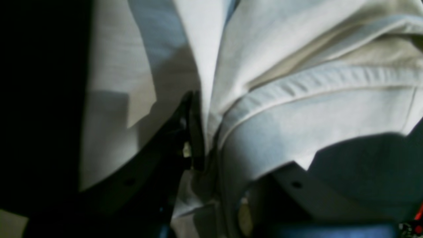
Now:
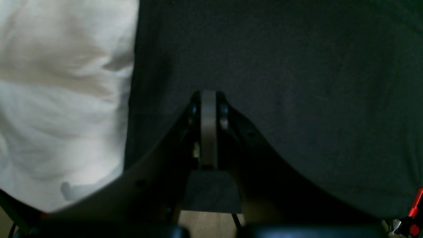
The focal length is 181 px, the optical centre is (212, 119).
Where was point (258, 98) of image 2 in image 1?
[369, 144]
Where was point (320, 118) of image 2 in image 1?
[397, 159]
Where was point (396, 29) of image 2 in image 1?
out of view
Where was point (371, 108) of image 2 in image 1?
out of view
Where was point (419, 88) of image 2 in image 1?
out of view
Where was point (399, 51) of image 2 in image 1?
out of view
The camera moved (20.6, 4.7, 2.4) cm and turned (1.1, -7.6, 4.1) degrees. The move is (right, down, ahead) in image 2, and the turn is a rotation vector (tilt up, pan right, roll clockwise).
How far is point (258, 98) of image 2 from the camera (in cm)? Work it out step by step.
In image 1: (369, 144)
Lens distortion: small
Corrected for the turn = (369, 144) rotated by (-1.1, 7.6, -4.1) degrees = (419, 137)
Parallax in x = 419 - 258 = 161 px
Pixels from centre = 419 - 212 = 207 px
Depth = (focal length * move right - pixels from centre * move ahead) / parallax = (181 * 20.6 - 207 * 2.4) / 161 = (3728.6 - 496.8) / 161 = 3231.8 / 161 = 20.1 cm
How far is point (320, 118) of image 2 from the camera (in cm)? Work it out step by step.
In image 1: (397, 159)
Lens distortion: small
Corrected for the turn = (397, 159) rotated by (-1.1, 7.6, -4.1) degrees = (458, 153)
Parallax in x = 458 - 320 = 138 px
Pixels from centre = 458 - 212 = 246 px
Depth = (focal length * move right - pixels from centre * move ahead) / parallax = (181 * 20.6 - 246 * 2.4) / 138 = (3728.6 - 590.4) / 138 = 3138.2 / 138 = 22.7 cm
